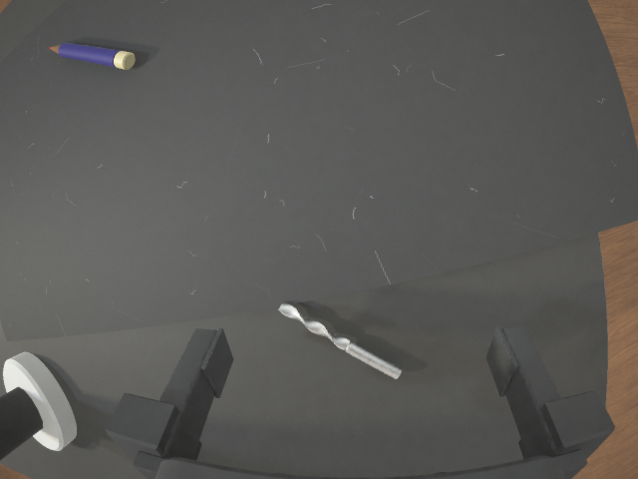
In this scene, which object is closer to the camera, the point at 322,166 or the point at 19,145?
the point at 322,166

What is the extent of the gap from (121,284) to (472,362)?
0.197m

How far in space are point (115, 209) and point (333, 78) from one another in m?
0.138

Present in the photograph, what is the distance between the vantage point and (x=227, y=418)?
0.170 meters

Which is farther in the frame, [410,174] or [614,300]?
[614,300]

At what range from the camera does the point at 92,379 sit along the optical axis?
0.187 meters

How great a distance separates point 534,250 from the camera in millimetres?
135

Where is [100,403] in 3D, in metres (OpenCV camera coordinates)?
(-0.167, 0.120, 0.189)

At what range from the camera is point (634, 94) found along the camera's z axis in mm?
591

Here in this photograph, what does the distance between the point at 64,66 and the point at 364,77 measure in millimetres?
213

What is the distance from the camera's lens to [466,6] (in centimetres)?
12.6

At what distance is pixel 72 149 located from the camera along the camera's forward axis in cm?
16.9

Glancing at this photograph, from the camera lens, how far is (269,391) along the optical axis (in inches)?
6.43

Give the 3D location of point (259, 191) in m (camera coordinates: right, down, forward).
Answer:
(-0.028, -0.022, 0.151)

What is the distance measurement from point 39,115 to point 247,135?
18.3 centimetres

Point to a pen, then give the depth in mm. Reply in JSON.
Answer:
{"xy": [96, 55], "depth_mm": 149}

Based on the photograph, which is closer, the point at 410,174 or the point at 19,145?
the point at 410,174

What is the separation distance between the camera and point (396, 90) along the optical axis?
0.448ft
